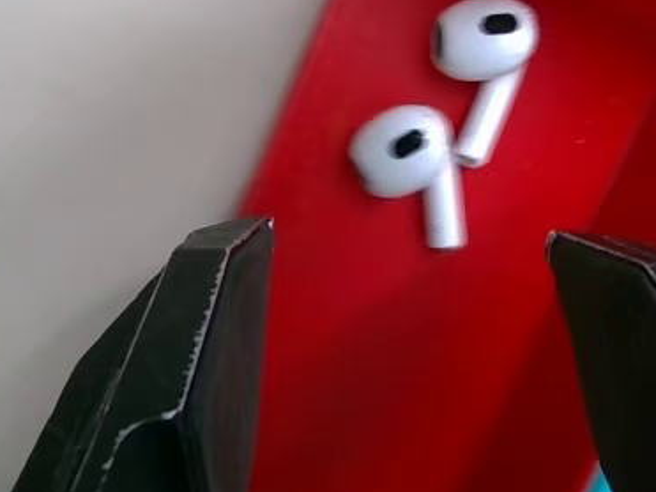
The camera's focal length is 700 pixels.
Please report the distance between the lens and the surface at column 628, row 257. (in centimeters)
8 cm
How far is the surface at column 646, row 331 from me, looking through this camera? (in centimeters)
7 cm
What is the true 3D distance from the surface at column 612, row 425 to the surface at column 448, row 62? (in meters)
0.07 m
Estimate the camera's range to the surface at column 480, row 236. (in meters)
0.14 m
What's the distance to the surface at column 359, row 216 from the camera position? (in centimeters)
13 cm
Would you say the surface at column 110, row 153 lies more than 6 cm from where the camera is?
yes
